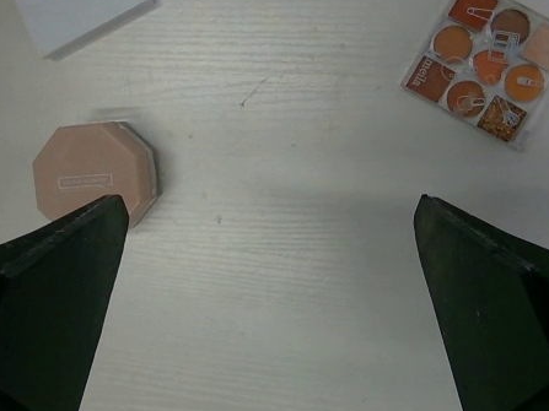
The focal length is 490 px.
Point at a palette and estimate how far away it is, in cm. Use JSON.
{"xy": [494, 63], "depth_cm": 24.5}
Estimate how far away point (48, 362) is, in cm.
9.9
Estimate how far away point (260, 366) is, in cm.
28.1
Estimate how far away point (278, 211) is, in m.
0.273
